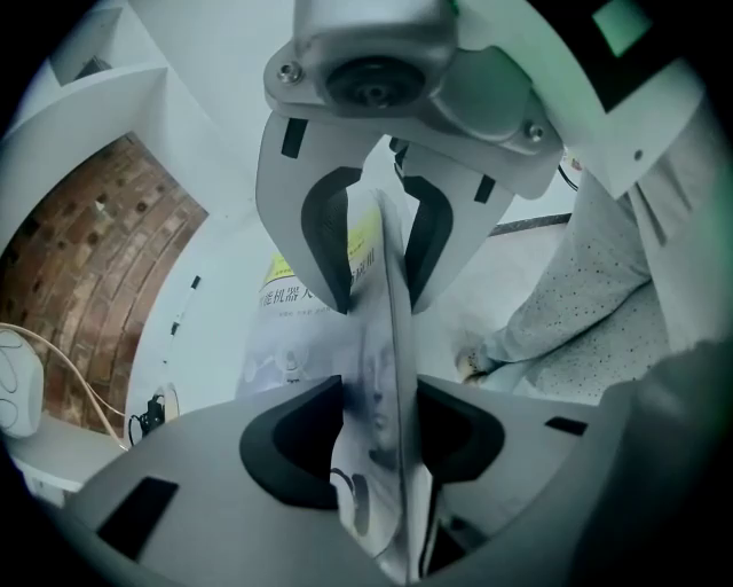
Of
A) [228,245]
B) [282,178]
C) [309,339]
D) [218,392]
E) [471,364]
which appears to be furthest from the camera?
[471,364]

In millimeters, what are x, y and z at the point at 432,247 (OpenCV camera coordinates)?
(37, -25, 94)

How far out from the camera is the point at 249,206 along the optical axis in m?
0.46

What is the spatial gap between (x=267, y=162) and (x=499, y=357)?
99.9 cm

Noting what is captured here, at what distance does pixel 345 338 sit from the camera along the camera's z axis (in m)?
0.11

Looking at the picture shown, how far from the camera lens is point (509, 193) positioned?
0.06m

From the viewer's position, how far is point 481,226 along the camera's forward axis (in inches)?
3.01

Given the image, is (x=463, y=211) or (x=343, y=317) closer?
(x=463, y=211)

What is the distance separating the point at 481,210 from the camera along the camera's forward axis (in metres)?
0.07

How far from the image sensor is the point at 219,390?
0.564 feet

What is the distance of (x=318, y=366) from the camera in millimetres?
102

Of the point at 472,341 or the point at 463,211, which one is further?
the point at 472,341

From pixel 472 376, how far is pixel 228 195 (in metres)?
1.45

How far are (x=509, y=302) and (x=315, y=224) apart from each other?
141.1 centimetres

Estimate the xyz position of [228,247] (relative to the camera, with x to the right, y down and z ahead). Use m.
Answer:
(-0.357, -0.113, 0.369)

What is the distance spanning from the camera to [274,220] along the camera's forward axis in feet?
0.26

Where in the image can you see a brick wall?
(103, 252)

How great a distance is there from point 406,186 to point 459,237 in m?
0.04
